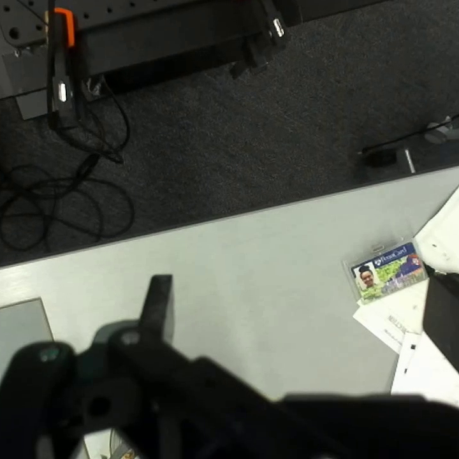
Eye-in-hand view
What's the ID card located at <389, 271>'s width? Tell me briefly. 5.7 centimeters, roughly.
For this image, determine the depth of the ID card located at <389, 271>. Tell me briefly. Depth: 60.6 centimeters.
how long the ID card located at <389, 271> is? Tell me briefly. It measures roughly 8.7 centimeters.
